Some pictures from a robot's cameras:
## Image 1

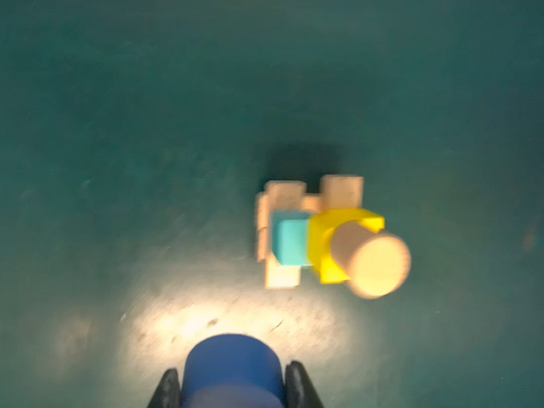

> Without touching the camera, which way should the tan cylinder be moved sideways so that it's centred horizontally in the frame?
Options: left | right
left
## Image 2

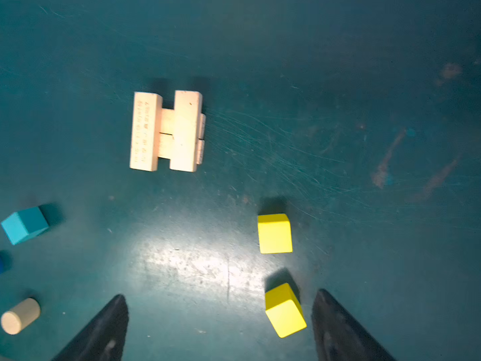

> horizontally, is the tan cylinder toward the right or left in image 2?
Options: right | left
left
